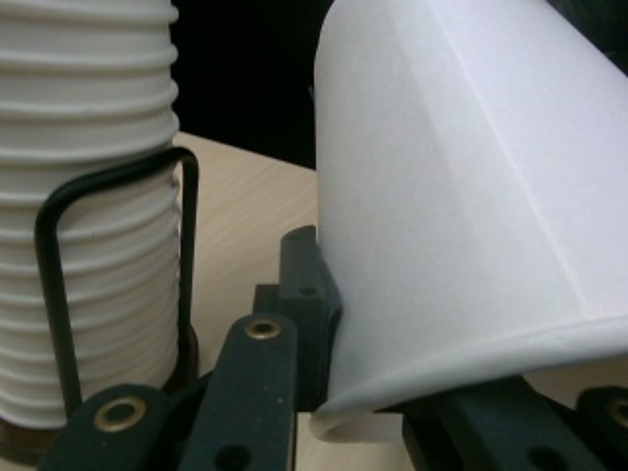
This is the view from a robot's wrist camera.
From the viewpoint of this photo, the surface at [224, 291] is 292 millimetres away.
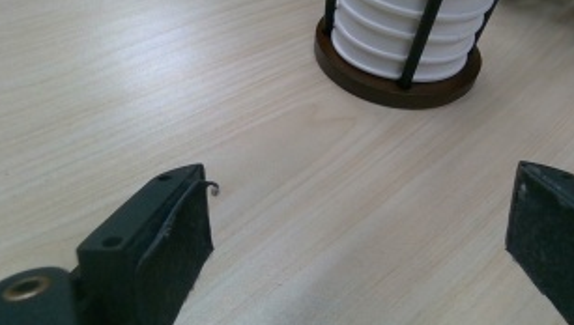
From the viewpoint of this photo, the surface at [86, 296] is 68 millimetres away.
